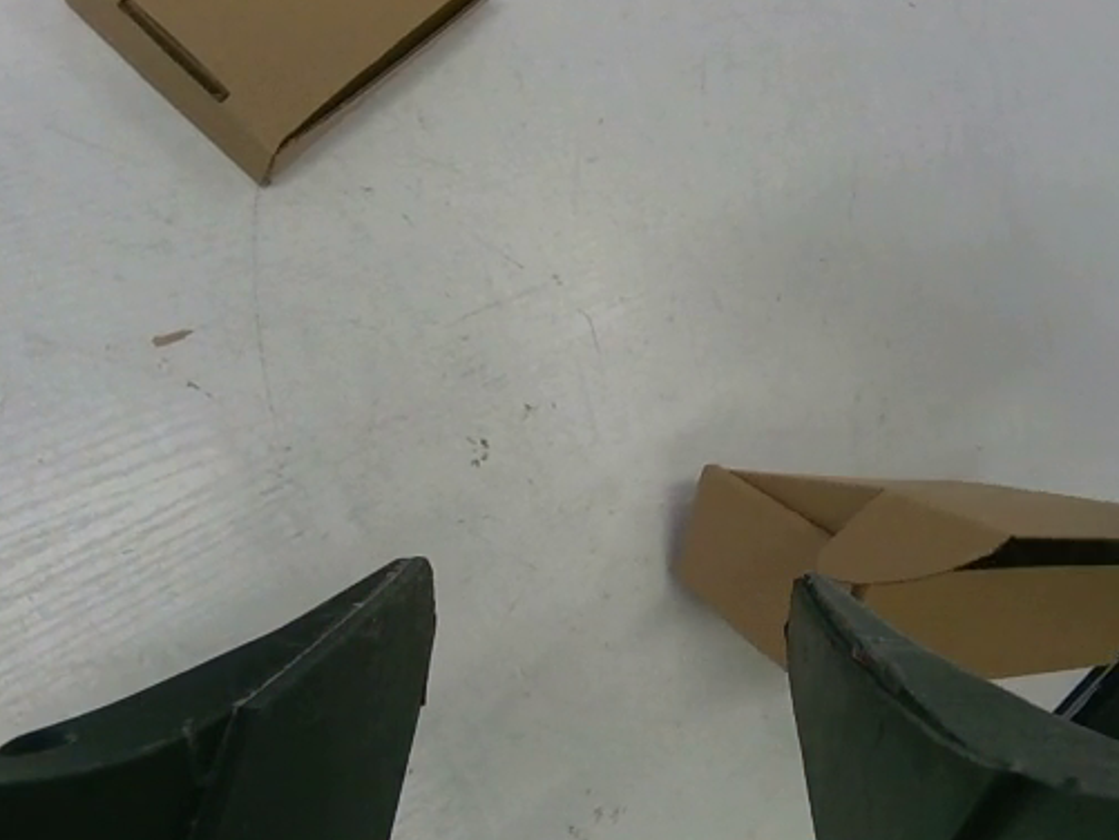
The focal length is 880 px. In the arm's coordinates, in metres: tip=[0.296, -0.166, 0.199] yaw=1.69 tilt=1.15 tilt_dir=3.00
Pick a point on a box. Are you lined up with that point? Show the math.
Box: pixel (262, 34)
Where the gripper would land if lowered straight down: (369, 620)
Error right in the picture ≈ -0.056 m
Error up in the picture ≈ 0.192 m
Picture right, in the arm's axes = (cos(yaw), sin(yaw)) = (cos(1.69), sin(1.69)) = (-0.119, 0.993)
Picture up, in the arm's axes = (-sin(yaw), cos(yaw)) = (-0.993, -0.119)
Move = error right · picture right + error up · picture up = -0.056 · (-0.119, 0.993) + 0.192 · (-0.993, -0.119) = (-0.184, -0.078) m
Goal = tip + move = (0.296, -0.166) + (-0.184, -0.078) = (0.112, -0.244) m
Length of the move = √((-0.184)² + (-0.078)²) = 0.200 m
Lined up (within 0.02 m)? 0.200 ≥ 0.02, so no
